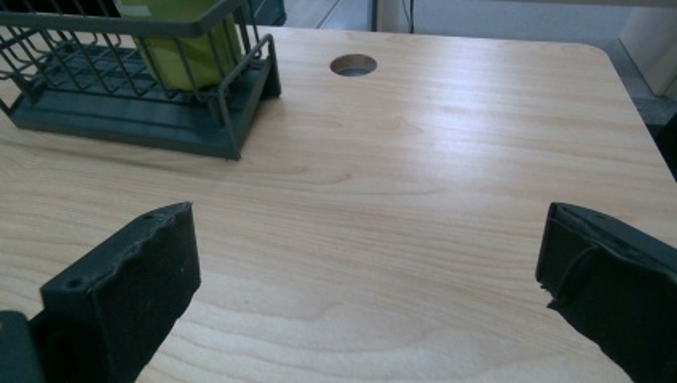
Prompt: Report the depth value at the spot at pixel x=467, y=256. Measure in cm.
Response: about 20.1 centimetres

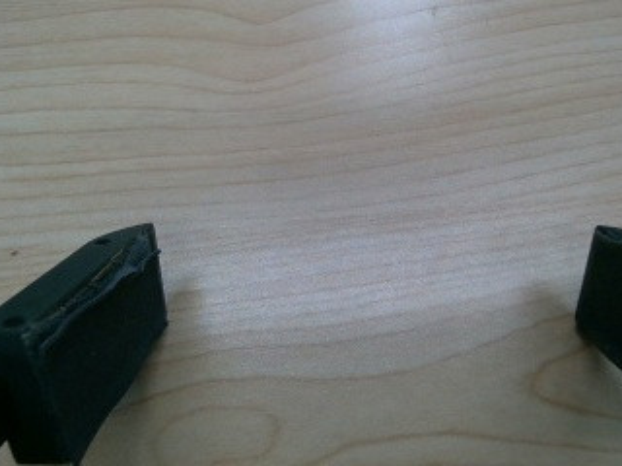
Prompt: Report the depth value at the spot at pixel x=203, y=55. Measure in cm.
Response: about 13.2 centimetres

